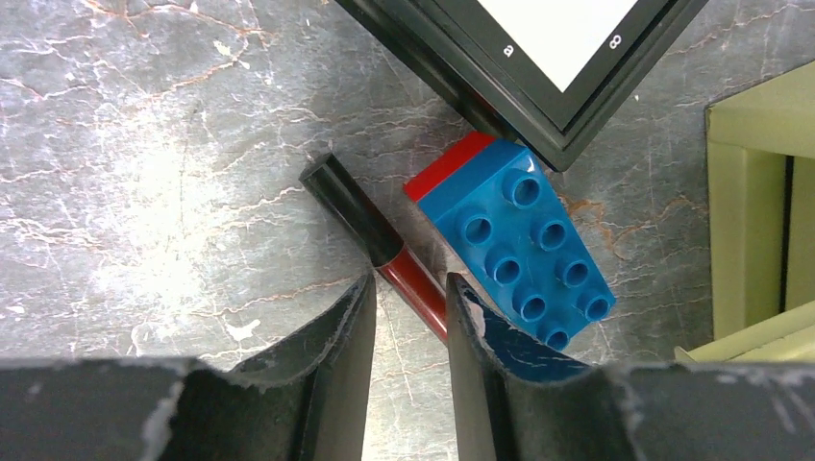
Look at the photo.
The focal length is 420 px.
1. If one person said the blue brick at [493, 208] is left of the black cap at [327, 180] and another said the black cap at [327, 180] is left of the blue brick at [493, 208], which claim would be right, the second claim or the first claim?
the second claim
2. Which one, the blue brick at [493, 208] or the black cap at [327, 180], is not the leftmost of the two?
the blue brick
